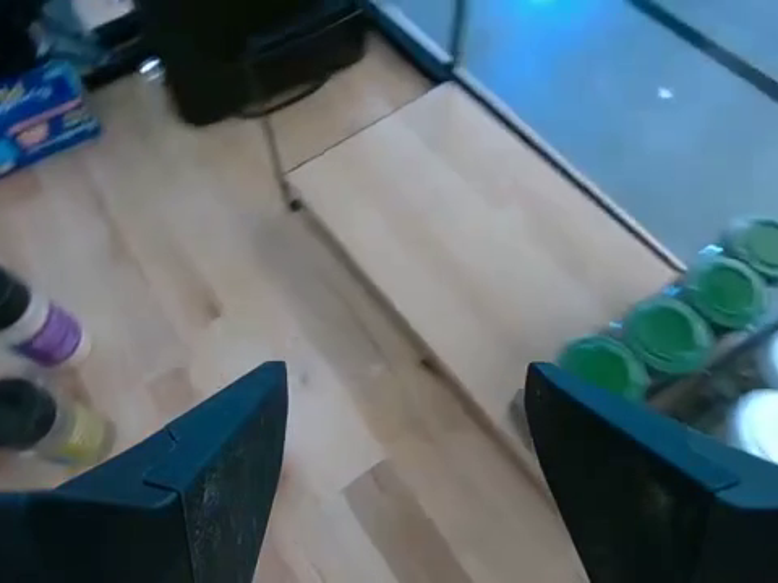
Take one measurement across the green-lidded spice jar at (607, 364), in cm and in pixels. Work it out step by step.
Real size ≈ 4.3 cm
Edge pixels: (569, 345), (647, 384)
Size in the image = sqrt((647 - 569)^2 + (384 - 345)^2) = 87 px
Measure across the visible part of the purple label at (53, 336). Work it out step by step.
Real size ≈ 4.3 cm
Edge pixels: (34, 360), (72, 316)
Size in the image = sqrt((72 - 34)^2 + (360 - 316)^2) = 58 px
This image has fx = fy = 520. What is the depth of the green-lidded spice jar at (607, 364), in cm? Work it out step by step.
Depth = focal length * real size / size in the image = 520 * 4.3 / 87 = 25.7 cm
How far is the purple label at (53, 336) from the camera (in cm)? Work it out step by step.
Depth = focal length * real size / size in the image = 520 * 4.3 / 58 = 38.6 cm
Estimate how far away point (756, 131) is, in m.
1.579
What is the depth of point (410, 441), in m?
0.407
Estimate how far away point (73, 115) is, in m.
0.532
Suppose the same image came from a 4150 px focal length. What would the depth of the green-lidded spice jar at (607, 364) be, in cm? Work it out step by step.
Depth = focal length * real size / size in the image = 4150 * 4.3 / 87 = 205.1 cm
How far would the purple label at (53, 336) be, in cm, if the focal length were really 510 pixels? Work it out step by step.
Depth = focal length * real size / size in the image = 510 * 4.3 / 58 = 37.8 cm
